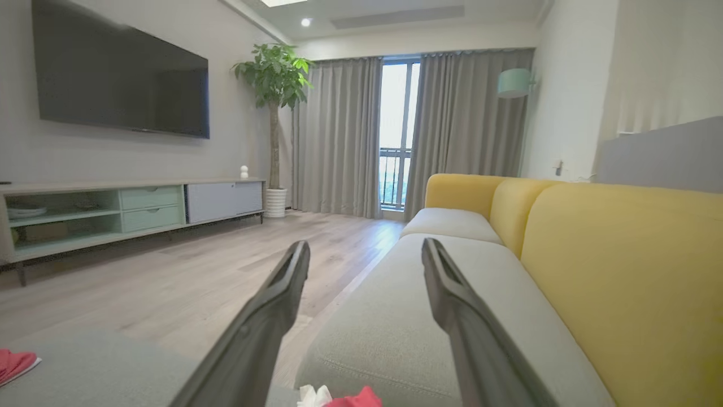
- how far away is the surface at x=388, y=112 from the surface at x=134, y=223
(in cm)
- Around 297.1cm.
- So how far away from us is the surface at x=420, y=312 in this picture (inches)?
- I'd say 24.7in.
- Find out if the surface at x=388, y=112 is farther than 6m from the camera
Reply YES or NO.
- NO.
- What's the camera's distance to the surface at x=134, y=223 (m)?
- 1.814m, roughly.
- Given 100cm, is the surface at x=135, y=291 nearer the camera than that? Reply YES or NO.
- NO.
